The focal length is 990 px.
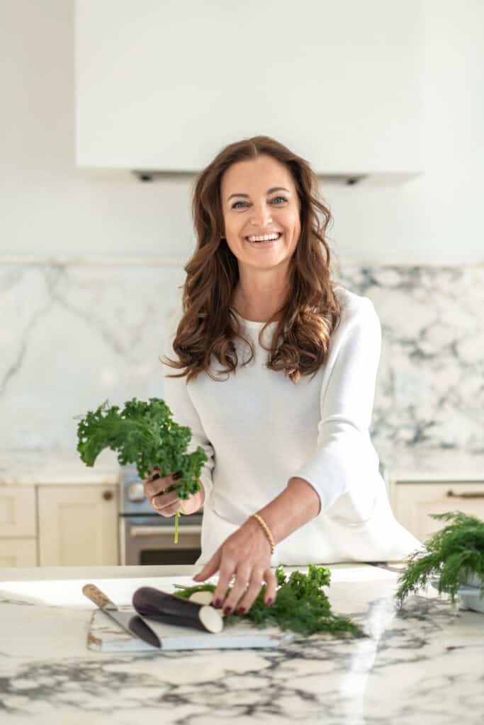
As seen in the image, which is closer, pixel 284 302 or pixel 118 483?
pixel 284 302

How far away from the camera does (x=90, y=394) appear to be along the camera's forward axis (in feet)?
12.2

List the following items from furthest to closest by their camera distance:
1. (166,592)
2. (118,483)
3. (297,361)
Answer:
(118,483)
(297,361)
(166,592)

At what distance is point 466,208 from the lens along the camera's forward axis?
3.83 m

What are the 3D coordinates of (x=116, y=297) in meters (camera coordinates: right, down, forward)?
(-0.47, -0.24, 3.71)

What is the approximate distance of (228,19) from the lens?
316cm

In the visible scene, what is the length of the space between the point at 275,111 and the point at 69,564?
5.31 ft

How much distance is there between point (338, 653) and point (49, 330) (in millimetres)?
2622

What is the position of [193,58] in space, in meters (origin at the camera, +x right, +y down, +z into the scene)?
(-0.15, -0.97, 3.16)

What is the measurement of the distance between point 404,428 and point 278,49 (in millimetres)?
1494

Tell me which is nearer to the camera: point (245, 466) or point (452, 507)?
point (245, 466)

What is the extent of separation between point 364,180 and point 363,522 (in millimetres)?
1973

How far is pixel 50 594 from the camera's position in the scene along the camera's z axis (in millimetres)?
1583

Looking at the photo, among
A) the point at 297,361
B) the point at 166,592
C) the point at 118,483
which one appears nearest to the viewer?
the point at 166,592

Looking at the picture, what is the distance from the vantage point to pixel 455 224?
3826 mm

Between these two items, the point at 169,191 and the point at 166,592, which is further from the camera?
the point at 169,191

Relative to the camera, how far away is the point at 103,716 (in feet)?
3.48

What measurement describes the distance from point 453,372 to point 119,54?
171 centimetres

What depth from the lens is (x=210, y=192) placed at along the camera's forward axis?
6.77 ft

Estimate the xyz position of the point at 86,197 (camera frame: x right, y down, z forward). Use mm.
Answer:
(-582, -618, 3689)

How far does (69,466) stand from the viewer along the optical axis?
340cm

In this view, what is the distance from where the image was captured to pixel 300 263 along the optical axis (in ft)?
6.64

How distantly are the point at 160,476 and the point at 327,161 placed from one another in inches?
79.1
